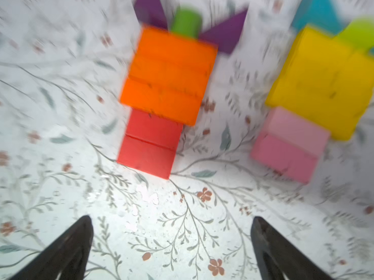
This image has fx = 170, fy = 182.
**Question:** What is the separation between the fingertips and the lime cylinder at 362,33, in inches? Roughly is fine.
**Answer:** Around 10 in to the lime cylinder at 362,33.

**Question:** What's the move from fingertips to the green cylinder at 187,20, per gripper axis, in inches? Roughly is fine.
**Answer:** Move the gripper 1 in to the right, 4 in up and 6 in forward.

